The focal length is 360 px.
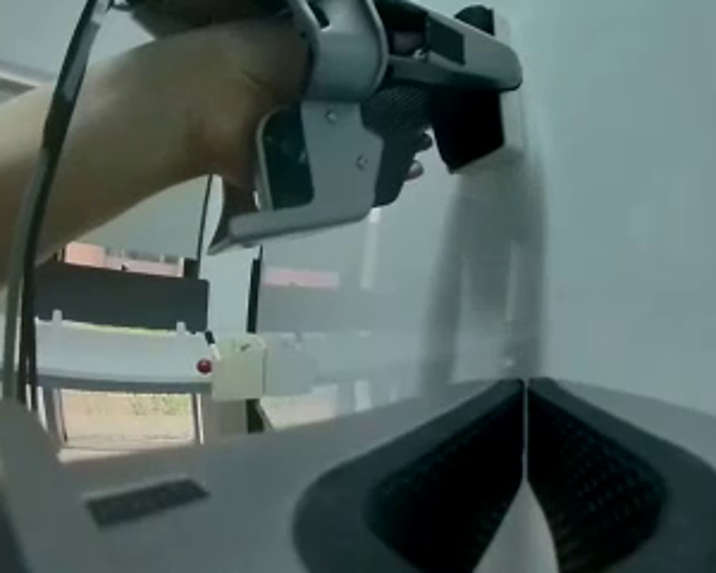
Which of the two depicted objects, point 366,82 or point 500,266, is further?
point 500,266

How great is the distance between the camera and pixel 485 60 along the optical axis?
156 millimetres

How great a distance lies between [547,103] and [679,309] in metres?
0.143

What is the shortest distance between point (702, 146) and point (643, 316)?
8.5cm

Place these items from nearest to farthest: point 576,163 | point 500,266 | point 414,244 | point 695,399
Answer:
point 695,399
point 576,163
point 500,266
point 414,244

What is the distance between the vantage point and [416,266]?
0.296 meters

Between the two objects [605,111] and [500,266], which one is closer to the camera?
[605,111]

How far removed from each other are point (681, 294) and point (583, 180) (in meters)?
0.080

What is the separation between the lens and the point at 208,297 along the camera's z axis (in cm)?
169.5

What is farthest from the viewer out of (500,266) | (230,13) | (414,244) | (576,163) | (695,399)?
(414,244)

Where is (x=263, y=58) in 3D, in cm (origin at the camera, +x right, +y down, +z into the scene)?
(-4.5, -8.8, 13.8)

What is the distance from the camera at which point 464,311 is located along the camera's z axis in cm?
24.4

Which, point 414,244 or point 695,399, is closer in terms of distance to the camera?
point 695,399

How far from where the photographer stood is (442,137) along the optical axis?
0.210 m

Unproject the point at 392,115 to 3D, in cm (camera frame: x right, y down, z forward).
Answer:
(1.4, -9.3, 18.9)

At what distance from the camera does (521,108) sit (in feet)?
0.596

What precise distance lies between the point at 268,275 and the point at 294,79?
63.8 cm

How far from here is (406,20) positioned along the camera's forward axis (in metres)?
0.145

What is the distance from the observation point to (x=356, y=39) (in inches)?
4.94

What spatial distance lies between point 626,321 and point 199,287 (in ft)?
5.708

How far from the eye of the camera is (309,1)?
0.119 metres

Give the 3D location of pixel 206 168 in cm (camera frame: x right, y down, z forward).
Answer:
(-6.9, -4.8, 16.4)

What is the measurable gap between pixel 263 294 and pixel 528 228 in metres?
0.660
